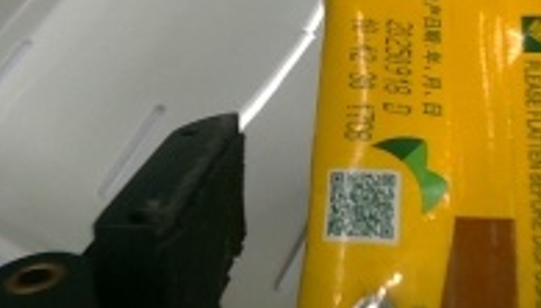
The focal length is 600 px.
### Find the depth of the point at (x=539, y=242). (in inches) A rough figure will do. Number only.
3

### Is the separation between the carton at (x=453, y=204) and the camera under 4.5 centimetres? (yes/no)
no

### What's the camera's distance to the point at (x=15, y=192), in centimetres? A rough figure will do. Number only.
21

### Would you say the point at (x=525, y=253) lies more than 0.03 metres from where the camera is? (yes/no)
yes

